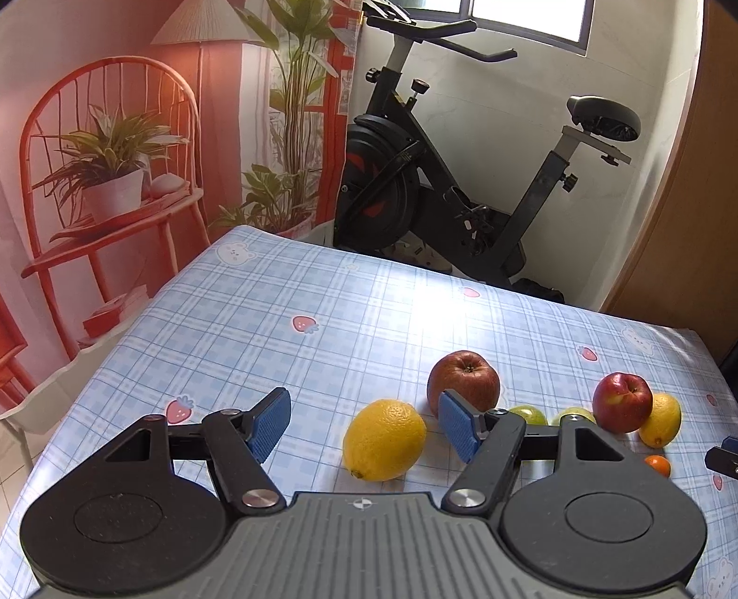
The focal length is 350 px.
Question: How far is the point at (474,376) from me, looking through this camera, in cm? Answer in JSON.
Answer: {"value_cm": 27.3}

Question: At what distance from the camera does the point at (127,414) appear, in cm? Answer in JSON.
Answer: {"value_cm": 25.8}

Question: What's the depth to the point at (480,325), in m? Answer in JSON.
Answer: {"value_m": 0.420}

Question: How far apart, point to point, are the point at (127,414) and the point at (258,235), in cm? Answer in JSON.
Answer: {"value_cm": 34.7}

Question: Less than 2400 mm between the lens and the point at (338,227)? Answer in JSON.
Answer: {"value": true}

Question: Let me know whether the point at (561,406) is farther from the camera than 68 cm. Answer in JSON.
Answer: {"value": false}

